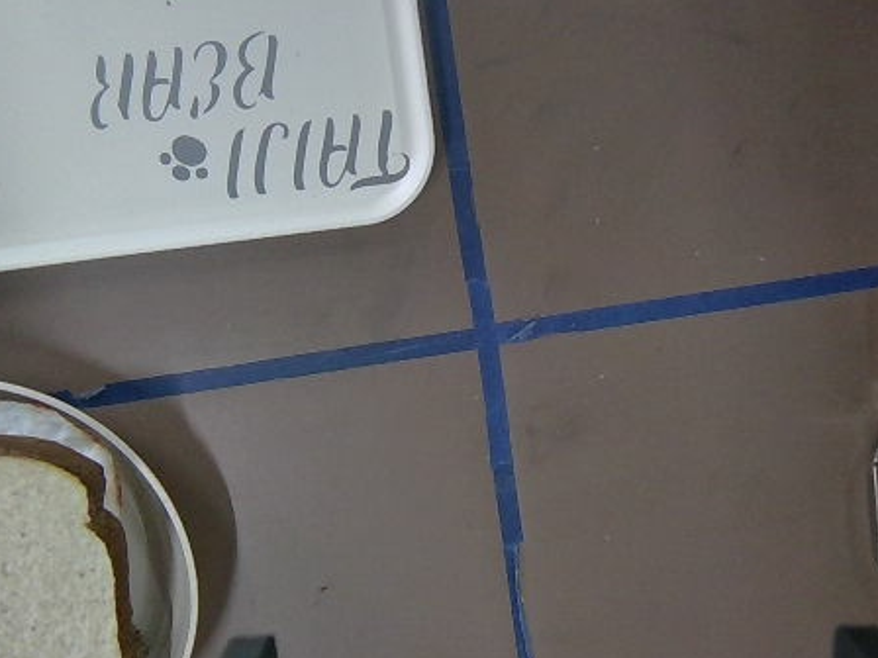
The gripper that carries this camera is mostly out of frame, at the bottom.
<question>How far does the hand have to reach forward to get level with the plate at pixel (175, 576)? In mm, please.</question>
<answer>251</answer>
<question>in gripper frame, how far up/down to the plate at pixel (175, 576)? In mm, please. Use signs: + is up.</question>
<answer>-87</answer>
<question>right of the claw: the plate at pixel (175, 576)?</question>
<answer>nope</answer>
